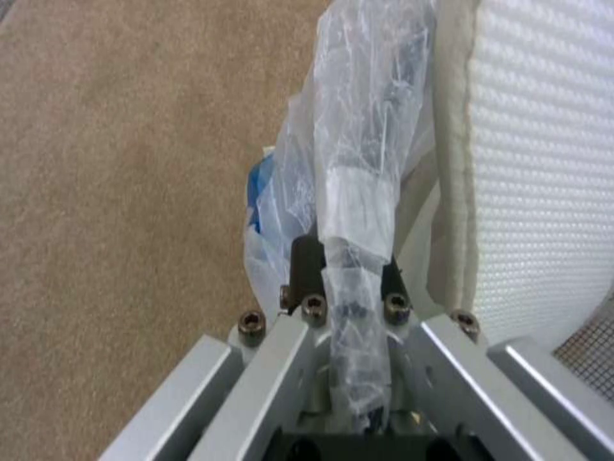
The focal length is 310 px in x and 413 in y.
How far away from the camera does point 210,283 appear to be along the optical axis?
0.394m

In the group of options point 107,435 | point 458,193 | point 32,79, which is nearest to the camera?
point 458,193

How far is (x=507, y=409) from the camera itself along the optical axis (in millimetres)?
60

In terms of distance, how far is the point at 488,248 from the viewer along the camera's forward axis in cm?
13.1

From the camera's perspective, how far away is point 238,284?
0.400 metres

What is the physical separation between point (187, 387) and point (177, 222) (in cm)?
36.6

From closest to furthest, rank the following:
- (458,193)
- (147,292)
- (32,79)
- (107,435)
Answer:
(458,193)
(107,435)
(147,292)
(32,79)

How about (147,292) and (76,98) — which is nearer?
(147,292)

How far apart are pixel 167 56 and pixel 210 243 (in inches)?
9.36

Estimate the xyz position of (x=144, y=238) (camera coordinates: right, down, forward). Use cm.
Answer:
(-20.4, 0.5, 39.1)

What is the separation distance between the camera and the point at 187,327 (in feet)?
1.227

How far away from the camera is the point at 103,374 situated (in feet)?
1.122

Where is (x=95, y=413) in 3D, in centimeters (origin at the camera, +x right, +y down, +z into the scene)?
(-22.6, 14.5, 33.1)

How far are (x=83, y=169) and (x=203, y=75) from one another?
0.630ft

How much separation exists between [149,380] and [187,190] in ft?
0.596

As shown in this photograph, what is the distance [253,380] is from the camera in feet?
0.231

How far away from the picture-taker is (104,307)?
360 mm

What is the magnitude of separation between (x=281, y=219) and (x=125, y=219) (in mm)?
320

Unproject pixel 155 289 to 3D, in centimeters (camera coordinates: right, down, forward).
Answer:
(-18.4, 5.1, 37.7)

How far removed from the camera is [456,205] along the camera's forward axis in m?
0.122

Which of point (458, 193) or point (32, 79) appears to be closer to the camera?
point (458, 193)

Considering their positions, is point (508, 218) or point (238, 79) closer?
point (508, 218)

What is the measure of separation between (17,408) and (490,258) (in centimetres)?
43.9
